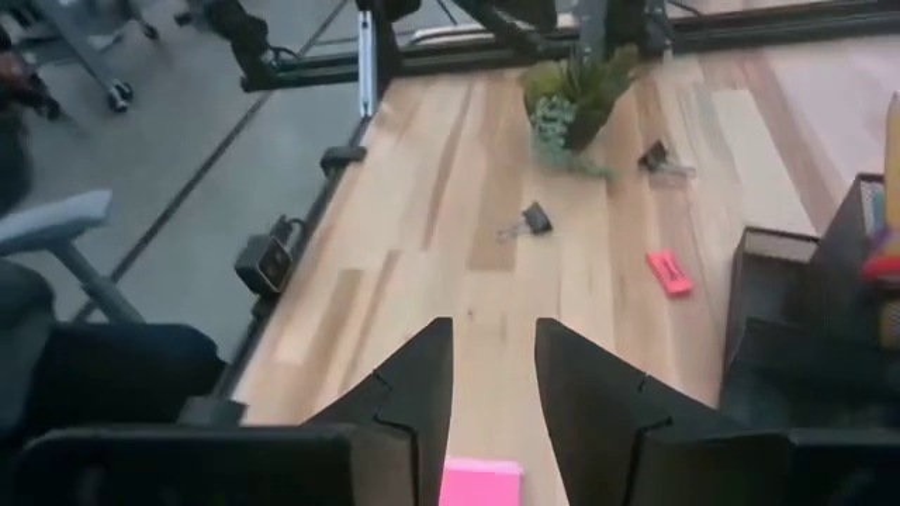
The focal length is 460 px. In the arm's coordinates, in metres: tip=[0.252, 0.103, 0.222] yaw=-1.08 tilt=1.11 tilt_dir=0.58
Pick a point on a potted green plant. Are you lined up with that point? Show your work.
Potted green plant: at (573, 89)
Going straight down, the gripper lands: below the picture
Error right in the picture ≈ 0.089 m
Error up in the picture ≈ 0.399 m
Picture right, in the arm's axes = (cos(yaw), sin(yaw)) = (cos(-1.08), sin(-1.08)) = (0.471, -0.882)
Picture up, in the arm's axes = (-sin(yaw), cos(yaw)) = (0.882, 0.471)
Move = error right × picture right + error up × picture up = 0.089 × (0.471, -0.882) + 0.399 × (0.882, 0.471) = (0.394, 0.109) m
Target = tip + move = (0.252, 0.103) + (0.394, 0.109) = (0.646, 0.212) m
Length of the move = √(0.394² + 0.109²) = 0.409 m
Lined up (within 0.02 m)? 0.409 ≥ 0.02, so no
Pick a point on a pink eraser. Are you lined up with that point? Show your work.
Pink eraser: at (677, 283)
Going straight down, the gripper lands: below the picture
Error right in the picture ≈ 0.142 m
Error up in the picture ≈ 0.187 m
Picture right, in the arm's axes = (cos(yaw), sin(yaw)) = (cos(-1.08), sin(-1.08)) = (0.471, -0.882)
Picture up, in the arm's axes = (-sin(yaw), cos(yaw)) = (0.882, 0.471)
Move = error right × picture right + error up × picture up = 0.142 × (0.471, -0.882) + 0.187 × (0.882, 0.471) = (0.232, -0.037) m
Target = tip + move = (0.252, 0.103) + (0.232, -0.037) = (0.484, 0.066) m
Length of the move = √(0.232² + (-0.037)²) = 0.235 m
Lined up (within 0.02 m)? 0.235 ≥ 0.02, so no
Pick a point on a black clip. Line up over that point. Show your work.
Black clip: at (536, 225)
Going straight down, the gripper lands: below the picture
Error right in the picture ≈ 0.033 m
Error up in the picture ≈ 0.275 m
Picture right, in the arm's axes = (cos(yaw), sin(yaw)) = (cos(-1.08), sin(-1.08)) = (0.471, -0.882)
Picture up, in the arm's axes = (-sin(yaw), cos(yaw)) = (0.882, 0.471)
Move = error right × picture right + error up × picture up = 0.033 × (0.471, -0.882) + 0.275 × (0.882, 0.471) = (0.258, 0.100) m
Target = tip + move = (0.252, 0.103) + (0.258, 0.100) = (0.510, 0.203) m
Length of the move = √(0.258² + 0.100²) = 0.277 m
Lined up before the move (within 0.02 m)? 0.277 ≥ 0.02, so no
